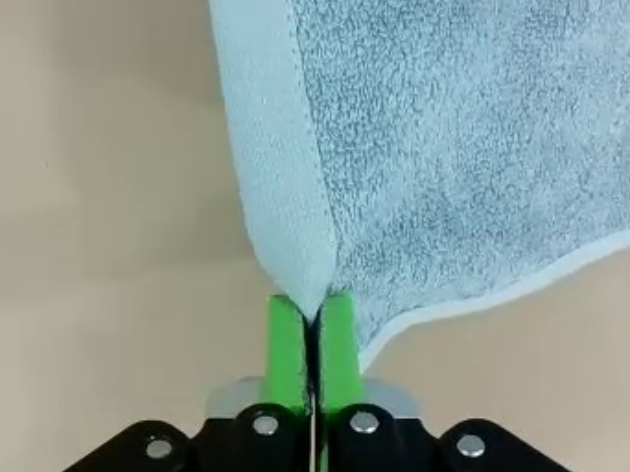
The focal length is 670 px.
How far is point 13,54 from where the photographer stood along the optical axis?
0.198 m

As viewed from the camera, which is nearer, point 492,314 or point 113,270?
point 113,270

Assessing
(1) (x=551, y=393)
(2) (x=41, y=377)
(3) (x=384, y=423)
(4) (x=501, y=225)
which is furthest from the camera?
(1) (x=551, y=393)

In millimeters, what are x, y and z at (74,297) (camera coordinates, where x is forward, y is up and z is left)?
(248, -25, 93)

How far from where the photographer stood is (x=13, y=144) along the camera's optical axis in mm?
214

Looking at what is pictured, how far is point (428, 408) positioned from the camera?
295 mm

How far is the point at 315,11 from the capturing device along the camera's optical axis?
188 millimetres

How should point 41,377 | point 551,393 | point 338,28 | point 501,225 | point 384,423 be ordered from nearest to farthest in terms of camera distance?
1. point 384,423
2. point 338,28
3. point 501,225
4. point 41,377
5. point 551,393

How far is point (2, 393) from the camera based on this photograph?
0.884 ft

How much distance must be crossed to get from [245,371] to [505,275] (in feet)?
0.365

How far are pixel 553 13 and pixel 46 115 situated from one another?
0.174 meters

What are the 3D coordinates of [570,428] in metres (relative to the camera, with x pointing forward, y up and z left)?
(0.316, -0.100, -0.130)

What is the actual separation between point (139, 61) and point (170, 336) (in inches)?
4.37

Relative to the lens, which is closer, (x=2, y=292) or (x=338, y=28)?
(x=338, y=28)

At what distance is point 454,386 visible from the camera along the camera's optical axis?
11.41 inches

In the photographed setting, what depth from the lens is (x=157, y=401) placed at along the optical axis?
27.7 cm

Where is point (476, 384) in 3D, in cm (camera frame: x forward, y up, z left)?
(29.1, -6.7, -7.2)

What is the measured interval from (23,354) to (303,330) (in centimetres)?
16.7

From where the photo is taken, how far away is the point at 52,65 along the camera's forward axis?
0.661 ft

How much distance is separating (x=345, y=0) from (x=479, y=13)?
0.148ft

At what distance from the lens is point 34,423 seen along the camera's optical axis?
280 millimetres

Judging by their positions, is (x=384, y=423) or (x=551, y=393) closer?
(x=384, y=423)

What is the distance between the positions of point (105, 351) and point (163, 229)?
0.208 feet
